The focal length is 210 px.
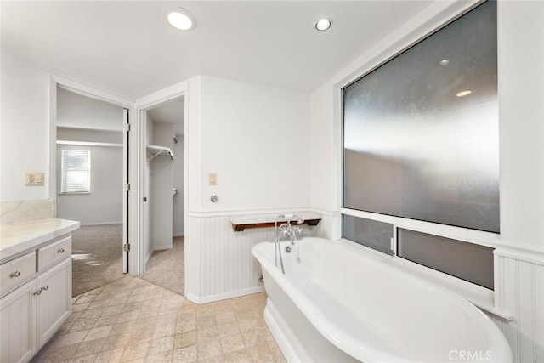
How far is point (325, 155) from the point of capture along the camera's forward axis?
2305 mm

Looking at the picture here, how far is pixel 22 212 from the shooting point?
171cm

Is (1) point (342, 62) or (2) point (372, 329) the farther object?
(1) point (342, 62)

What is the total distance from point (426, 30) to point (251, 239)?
2254mm

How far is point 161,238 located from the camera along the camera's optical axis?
3604mm

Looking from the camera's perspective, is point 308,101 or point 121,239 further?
point 121,239

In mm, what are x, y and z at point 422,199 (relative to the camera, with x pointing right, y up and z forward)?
(1043, -124, 1445)

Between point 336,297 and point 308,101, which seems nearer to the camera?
point 336,297

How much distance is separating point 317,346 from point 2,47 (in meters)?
3.04

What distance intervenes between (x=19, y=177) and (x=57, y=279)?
0.92 meters

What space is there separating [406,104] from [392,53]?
1.42ft

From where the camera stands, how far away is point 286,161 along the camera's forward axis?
2471 millimetres

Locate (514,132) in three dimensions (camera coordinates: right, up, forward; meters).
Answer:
(1.10, 0.22, 0.94)

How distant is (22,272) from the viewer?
1.23 meters

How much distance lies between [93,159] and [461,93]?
23.0 ft

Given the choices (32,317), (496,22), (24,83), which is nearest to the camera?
(496,22)

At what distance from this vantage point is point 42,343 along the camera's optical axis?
1368 mm

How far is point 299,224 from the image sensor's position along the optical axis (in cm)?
238

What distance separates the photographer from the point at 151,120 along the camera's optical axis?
341 centimetres

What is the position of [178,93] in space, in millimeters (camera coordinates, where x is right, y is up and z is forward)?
(-1029, 959, 2277)

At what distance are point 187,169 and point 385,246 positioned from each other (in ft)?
6.68

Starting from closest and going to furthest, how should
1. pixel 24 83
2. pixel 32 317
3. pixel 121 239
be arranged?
pixel 32 317 < pixel 24 83 < pixel 121 239

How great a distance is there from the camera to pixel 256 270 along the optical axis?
2305 millimetres
